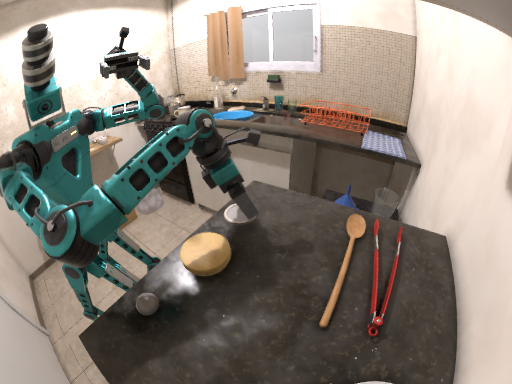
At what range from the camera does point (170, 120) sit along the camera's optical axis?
1.666 m

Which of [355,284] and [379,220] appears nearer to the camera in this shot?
[355,284]

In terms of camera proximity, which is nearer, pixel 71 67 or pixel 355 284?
pixel 355 284

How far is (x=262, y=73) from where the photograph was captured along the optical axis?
1.547 metres

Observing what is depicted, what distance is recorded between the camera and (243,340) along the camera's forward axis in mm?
251

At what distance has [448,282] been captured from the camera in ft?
0.885

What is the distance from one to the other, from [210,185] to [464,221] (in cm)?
59.9

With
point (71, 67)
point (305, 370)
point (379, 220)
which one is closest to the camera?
point (305, 370)

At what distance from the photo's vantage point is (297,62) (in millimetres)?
1362

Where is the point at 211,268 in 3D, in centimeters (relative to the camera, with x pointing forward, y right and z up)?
(34.0, -7.8, -13.5)

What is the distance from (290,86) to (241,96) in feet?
1.624

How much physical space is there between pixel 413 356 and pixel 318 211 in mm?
394

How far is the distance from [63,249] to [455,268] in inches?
28.26

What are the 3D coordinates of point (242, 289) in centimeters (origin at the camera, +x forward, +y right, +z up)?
(33.0, -2.3, -16.9)

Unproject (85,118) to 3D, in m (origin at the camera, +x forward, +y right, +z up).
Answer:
(0.531, -0.615, 0.265)

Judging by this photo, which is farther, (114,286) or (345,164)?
(345,164)

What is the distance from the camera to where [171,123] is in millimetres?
1570

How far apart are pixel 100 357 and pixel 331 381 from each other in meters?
0.358

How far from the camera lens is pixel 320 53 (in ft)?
4.012

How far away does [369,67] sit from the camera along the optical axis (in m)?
1.104

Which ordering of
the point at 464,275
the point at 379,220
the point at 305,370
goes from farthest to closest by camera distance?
the point at 379,220, the point at 464,275, the point at 305,370

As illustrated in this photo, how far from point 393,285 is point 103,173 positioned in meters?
2.303

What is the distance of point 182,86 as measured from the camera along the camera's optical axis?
6.747 feet
